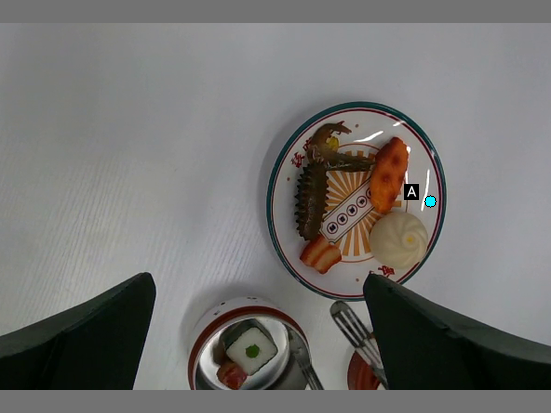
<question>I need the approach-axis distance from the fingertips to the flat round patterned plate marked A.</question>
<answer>The flat round patterned plate marked A: 8.0 inches.</answer>
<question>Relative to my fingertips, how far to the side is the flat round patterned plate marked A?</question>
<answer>That's 7.0 inches right.</answer>
